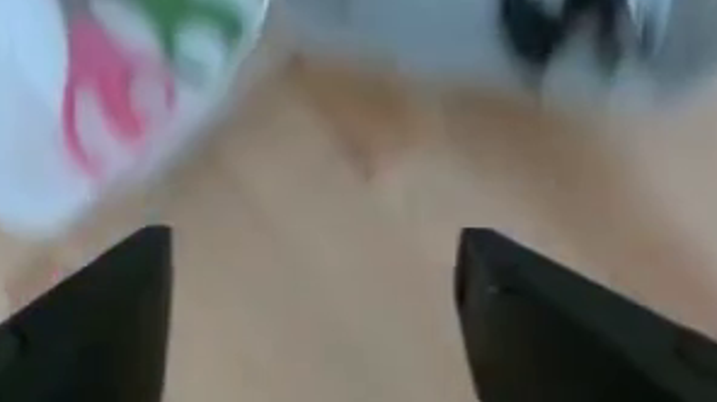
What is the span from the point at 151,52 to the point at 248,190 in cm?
7.6

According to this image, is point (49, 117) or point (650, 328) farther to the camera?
point (49, 117)

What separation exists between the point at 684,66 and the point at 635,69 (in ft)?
0.128

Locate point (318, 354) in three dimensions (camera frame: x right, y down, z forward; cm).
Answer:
(-1.8, 6.6, 34.8)

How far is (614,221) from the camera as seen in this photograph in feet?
1.060

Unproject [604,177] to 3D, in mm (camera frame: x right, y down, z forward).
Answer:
(93, -10, 322)

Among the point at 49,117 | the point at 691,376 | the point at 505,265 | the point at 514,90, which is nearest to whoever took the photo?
the point at 691,376

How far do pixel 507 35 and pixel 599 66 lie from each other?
0.036 meters

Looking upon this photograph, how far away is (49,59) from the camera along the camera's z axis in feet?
1.164

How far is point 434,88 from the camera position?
330 mm

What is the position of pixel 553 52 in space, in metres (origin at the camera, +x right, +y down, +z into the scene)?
(0.073, -0.058, 0.312)

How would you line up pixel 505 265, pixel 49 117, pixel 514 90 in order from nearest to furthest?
1. pixel 505 265
2. pixel 514 90
3. pixel 49 117

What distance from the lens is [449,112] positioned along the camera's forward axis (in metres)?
0.330

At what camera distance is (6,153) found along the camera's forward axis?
30.9 centimetres

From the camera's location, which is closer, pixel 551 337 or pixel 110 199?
pixel 551 337

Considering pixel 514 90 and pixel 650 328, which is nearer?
pixel 650 328

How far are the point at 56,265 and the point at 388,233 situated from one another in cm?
16.0

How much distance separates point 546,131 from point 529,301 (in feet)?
0.809

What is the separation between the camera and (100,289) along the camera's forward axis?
3.21 inches

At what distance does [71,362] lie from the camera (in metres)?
0.066

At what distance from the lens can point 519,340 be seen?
91mm

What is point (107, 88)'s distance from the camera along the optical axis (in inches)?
13.66

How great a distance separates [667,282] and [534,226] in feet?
0.169
